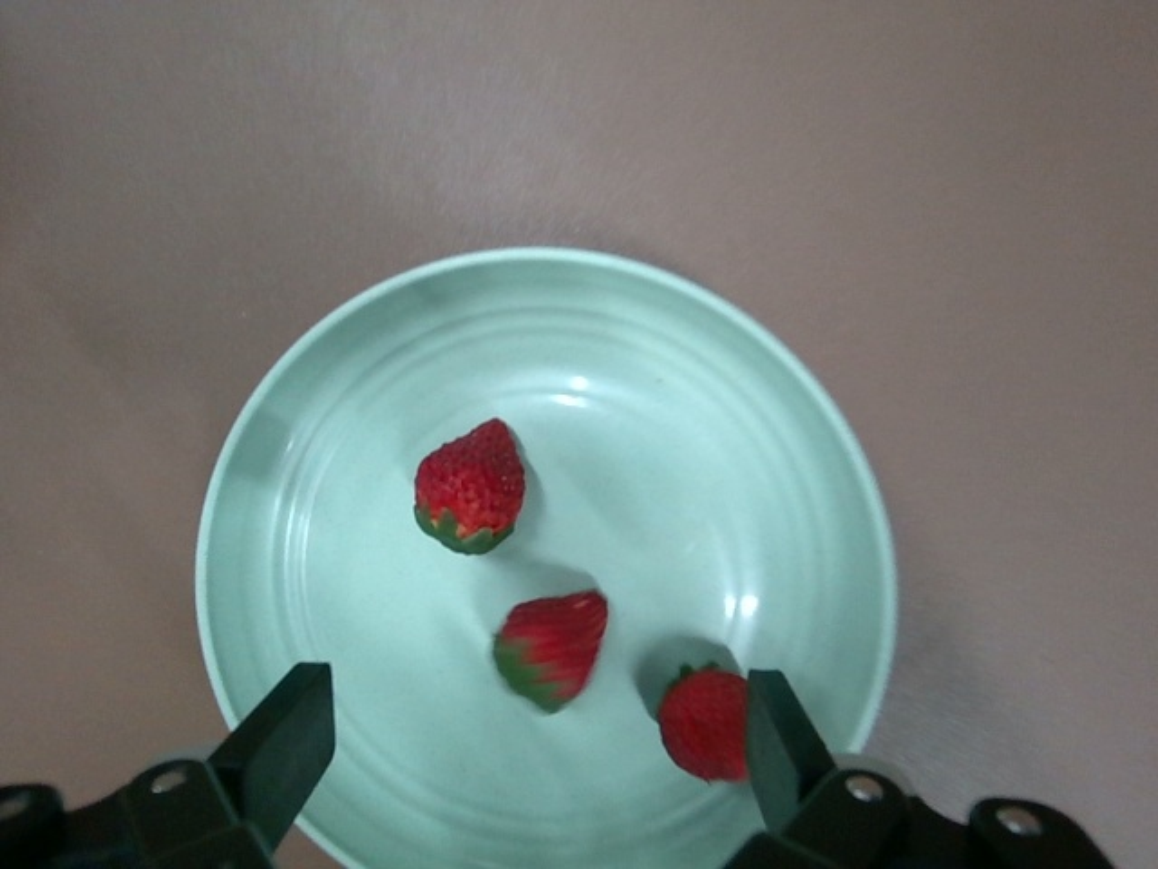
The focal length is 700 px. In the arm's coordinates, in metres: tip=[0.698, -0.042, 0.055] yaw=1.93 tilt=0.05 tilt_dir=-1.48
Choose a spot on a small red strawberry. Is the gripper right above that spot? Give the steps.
Small red strawberry: pixel (701, 716)
Going straight down, the gripper lands at: (553, 656)
Gap right in the picture ≈ 0.041 m
Gap up in the picture ≈ -0.019 m
Picture right, in the arm's axes = (cos(yaw), sin(yaw)) = (cos(1.93), sin(1.93)) = (-0.352, 0.936)
Picture up, in the arm's axes = (-sin(yaw), cos(yaw)) = (-0.936, -0.352)
Move = gap right × picture right + gap up × picture up = 0.041 × (-0.352, 0.936) + (-0.019) × (-0.936, -0.352) = (0.003, 0.045) m
New position = tip + move = (0.698, -0.042) + (0.003, 0.045) = (0.701, 0.003) m
Length of the move = √(0.003² + 0.045²) = 0.045 m
Lined up (within 0.02 m)? 0.045 ≥ 0.02, so no
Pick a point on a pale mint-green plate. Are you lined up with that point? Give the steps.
Pale mint-green plate: pixel (701, 487)
Going straight down, the gripper lands at: (553, 656)
Gap right in the picture ≈ 0.044 m
Gap up in the picture ≈ 0.043 m
Picture right, in the arm's axes = (cos(yaw), sin(yaw)) = (cos(1.93), sin(1.93)) = (-0.352, 0.936)
Picture up, in the arm's axes = (-sin(yaw), cos(yaw)) = (-0.936, -0.352)
Move = gap right × picture right + gap up × picture up = 0.044 × (-0.352, 0.936) + 0.043 × (-0.936, -0.352) = (-0.056, 0.026) m
New position = tip + move = (0.698, -0.042) + (-0.056, 0.026) = (0.642, -0.016) m
Length of the move = √((-0.056)² + 0.026²) = 0.062 m
Lined up (within 0.02 m)? 0.062 ≥ 0.02, so no
